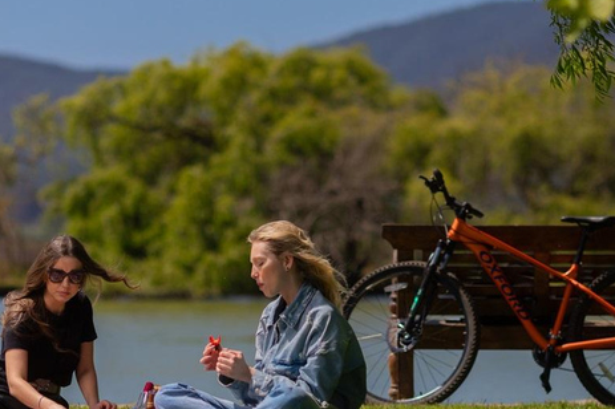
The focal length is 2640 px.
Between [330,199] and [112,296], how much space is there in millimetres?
6588

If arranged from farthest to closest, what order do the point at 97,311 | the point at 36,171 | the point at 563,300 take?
the point at 36,171
the point at 97,311
the point at 563,300

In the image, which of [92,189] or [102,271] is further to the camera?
[92,189]

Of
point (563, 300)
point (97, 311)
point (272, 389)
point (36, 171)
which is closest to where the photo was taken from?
point (272, 389)

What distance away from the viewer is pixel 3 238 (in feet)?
194

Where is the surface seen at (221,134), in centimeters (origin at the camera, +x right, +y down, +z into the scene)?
(-214, -172, 6528)

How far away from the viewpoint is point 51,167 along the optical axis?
66.1 meters

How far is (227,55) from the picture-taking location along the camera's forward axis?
219 ft

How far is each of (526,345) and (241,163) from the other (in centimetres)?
4518

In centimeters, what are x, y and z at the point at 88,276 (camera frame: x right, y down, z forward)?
(-103, 34, 1243)

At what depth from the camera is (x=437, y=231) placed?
51.3 ft

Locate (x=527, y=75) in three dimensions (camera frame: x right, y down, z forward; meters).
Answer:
(5.85, -3.44, 70.05)

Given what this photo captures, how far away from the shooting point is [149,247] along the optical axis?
206ft

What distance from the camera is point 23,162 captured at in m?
64.3

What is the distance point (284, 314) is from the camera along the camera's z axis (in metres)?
11.4

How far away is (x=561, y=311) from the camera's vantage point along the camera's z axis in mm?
14760

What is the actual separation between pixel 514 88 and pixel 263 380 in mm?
57012

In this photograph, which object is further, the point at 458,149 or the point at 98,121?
the point at 98,121

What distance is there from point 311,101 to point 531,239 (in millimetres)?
47804

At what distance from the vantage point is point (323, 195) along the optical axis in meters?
55.9

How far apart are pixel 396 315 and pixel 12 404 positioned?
4176 mm

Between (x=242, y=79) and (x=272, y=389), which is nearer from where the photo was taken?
(x=272, y=389)

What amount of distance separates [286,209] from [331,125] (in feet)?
12.4
